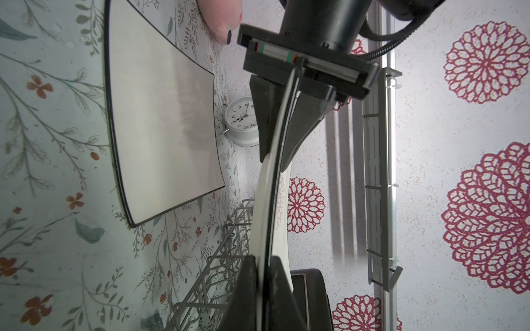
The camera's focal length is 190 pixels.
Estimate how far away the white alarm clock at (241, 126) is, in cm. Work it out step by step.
True span ≈ 11.6 cm
Edges: (236, 99), (245, 147)
Apparent span = sqrt((245 - 236)^2 + (147 - 99)^2) = 49 px
Distance = focal length * true span / apparent span = 190 * 11.6 / 49 = 45.0 cm
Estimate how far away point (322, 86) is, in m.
0.127
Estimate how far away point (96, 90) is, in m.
0.173
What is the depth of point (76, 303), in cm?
14.7
